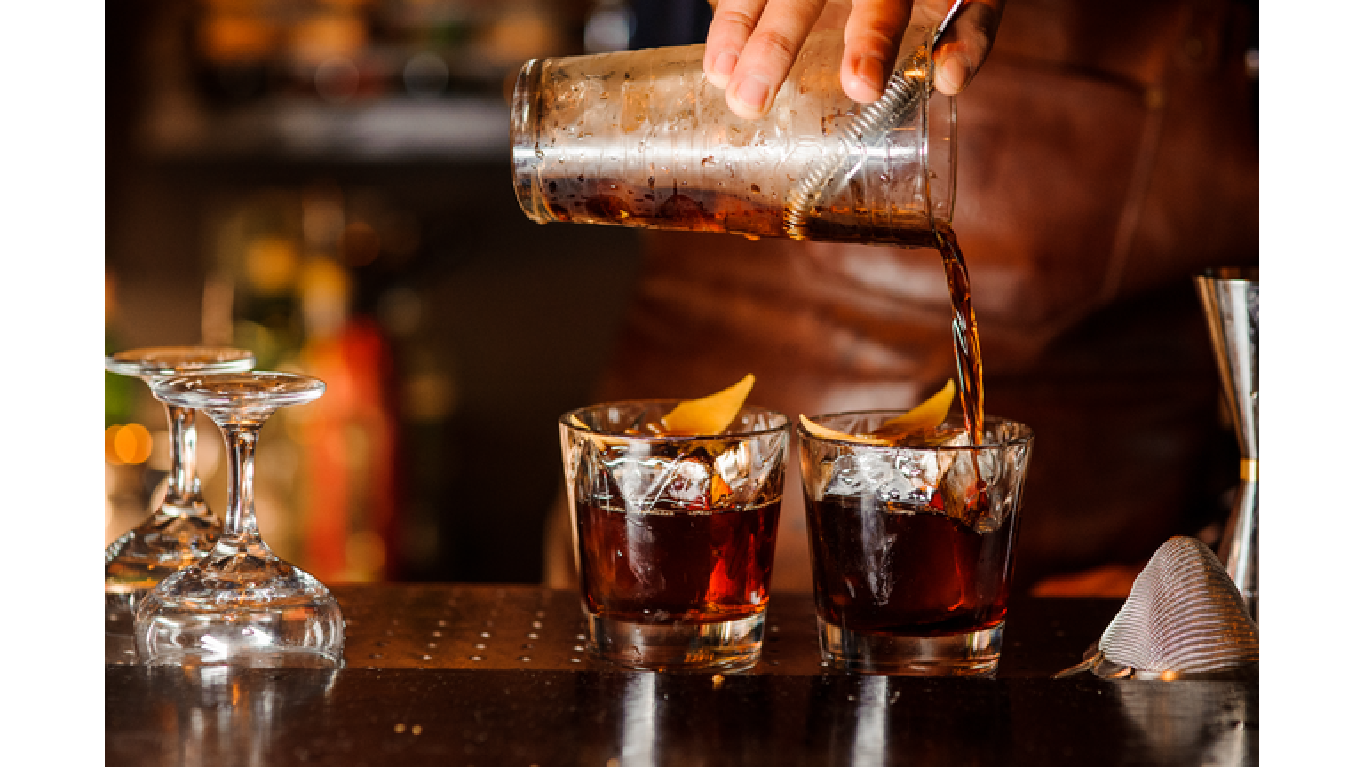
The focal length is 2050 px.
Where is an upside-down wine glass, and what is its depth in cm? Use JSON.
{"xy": [183, 492], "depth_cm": 79.9}
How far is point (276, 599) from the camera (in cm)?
70.7
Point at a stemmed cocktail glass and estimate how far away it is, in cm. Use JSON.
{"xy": [240, 561], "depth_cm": 71.7}
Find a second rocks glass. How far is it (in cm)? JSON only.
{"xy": [674, 533], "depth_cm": 71.8}
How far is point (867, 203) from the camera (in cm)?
73.6
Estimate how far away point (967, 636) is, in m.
0.723
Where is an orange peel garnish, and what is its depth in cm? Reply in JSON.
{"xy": [897, 423], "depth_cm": 76.3}
